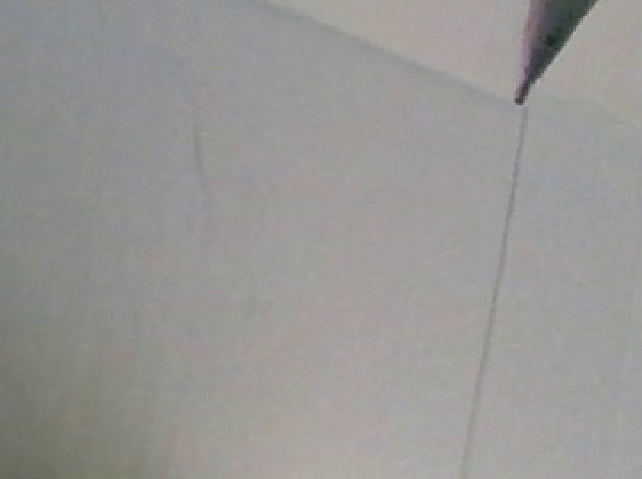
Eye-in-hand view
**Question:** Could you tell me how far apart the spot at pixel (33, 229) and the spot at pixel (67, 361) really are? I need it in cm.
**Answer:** 1.4 cm

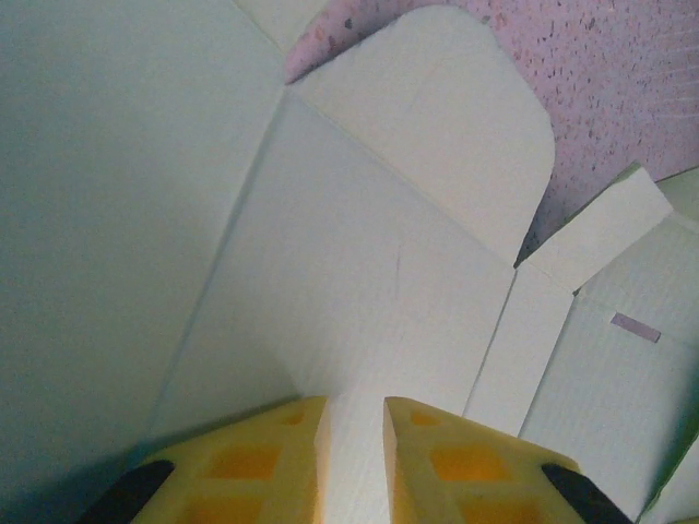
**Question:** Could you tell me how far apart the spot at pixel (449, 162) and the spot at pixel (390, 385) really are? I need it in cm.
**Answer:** 6.1 cm

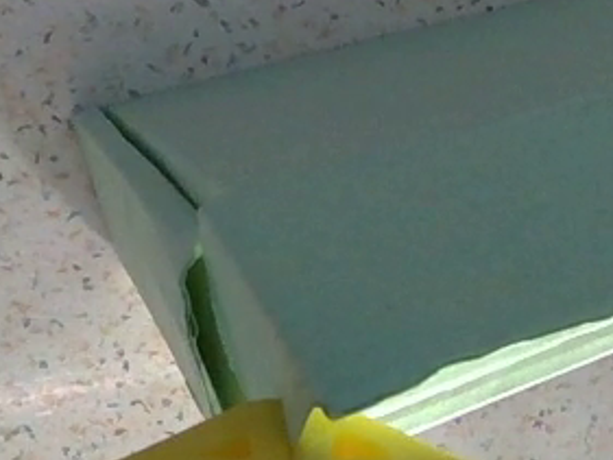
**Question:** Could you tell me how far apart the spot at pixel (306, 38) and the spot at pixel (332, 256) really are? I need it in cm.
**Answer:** 12.7 cm

